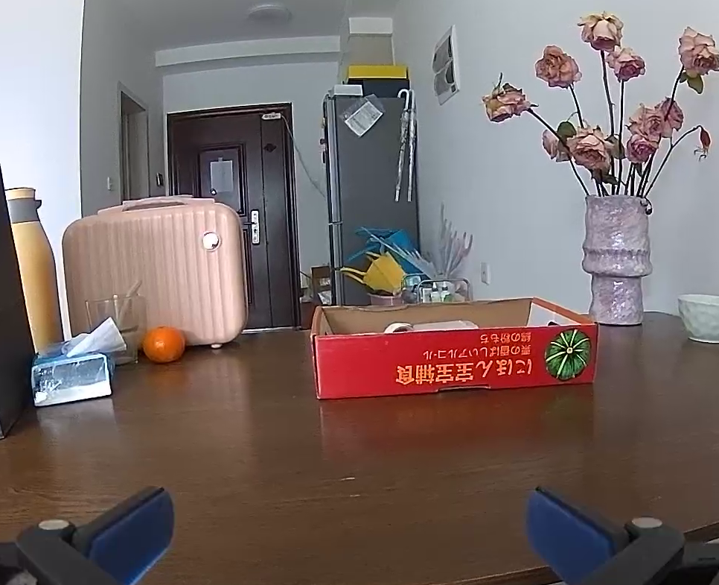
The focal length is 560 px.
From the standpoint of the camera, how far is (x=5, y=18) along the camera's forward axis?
255.2cm

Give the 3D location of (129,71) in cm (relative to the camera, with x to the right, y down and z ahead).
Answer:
(-170.0, -169.7, 369.9)

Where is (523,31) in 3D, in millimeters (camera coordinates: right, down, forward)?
(555, -902, 1703)

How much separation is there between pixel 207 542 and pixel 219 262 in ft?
1.98

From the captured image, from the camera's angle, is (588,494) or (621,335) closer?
(588,494)

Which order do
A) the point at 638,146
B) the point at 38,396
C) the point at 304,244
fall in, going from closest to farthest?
the point at 38,396, the point at 638,146, the point at 304,244

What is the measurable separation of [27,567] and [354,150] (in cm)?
344.8

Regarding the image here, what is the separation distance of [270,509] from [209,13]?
4.26m

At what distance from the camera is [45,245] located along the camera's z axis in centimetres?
86.9

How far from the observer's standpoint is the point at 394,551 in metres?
0.29

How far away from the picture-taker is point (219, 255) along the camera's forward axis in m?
0.86

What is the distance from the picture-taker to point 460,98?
2.49 meters

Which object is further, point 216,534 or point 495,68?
point 495,68

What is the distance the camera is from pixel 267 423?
52.0 cm

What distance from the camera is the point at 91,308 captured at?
82.6 centimetres

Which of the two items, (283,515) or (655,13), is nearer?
(283,515)

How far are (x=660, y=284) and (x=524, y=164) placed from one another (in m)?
0.85

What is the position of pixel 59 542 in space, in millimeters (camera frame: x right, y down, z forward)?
(-52, 42, 79)

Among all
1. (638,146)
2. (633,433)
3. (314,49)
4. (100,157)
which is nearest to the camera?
(633,433)

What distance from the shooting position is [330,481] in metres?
0.39

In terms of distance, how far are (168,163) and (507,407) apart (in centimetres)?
490.5

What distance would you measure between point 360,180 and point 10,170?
2112 millimetres

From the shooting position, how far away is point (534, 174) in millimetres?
1784
